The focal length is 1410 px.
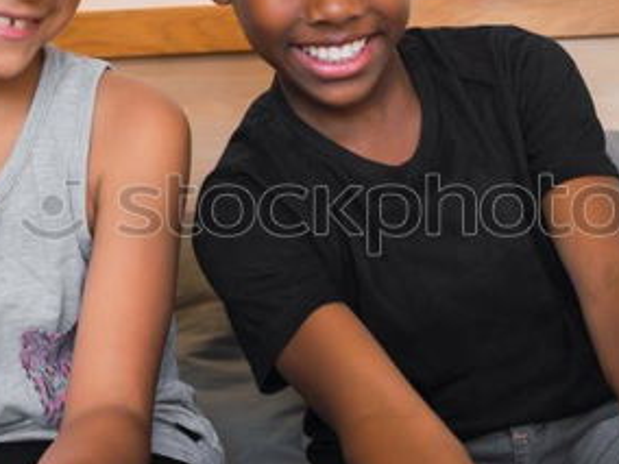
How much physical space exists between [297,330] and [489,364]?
165 mm

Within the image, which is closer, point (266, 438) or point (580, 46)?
point (266, 438)

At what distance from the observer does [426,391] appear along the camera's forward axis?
112 cm

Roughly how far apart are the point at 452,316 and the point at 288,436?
0.24 metres

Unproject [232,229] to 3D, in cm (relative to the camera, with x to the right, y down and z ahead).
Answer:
(-6, 0, 112)

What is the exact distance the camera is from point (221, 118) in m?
1.60

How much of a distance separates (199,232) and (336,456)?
21 centimetres

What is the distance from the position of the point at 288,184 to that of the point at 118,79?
170mm

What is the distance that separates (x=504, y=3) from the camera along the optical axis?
60.4 inches

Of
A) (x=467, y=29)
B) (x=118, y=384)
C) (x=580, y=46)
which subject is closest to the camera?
(x=118, y=384)

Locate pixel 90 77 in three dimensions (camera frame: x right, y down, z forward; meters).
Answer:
(-0.18, -0.13, 1.16)

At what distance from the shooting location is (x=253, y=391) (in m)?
1.32

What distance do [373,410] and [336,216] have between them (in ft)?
0.65

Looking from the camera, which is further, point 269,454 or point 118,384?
point 269,454

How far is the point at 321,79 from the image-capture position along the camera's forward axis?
114 centimetres

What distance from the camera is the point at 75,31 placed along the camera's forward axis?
5.20 ft

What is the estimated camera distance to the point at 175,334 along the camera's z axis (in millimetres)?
1362

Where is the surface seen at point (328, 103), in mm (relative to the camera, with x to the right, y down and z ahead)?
(15, -106, 1163)

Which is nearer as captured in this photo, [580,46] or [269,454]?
[269,454]

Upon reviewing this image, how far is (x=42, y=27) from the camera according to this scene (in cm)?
109

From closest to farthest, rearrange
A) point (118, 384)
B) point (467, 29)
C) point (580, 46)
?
1. point (118, 384)
2. point (467, 29)
3. point (580, 46)

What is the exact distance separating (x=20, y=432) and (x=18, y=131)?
241 mm

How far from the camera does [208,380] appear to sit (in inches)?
53.0
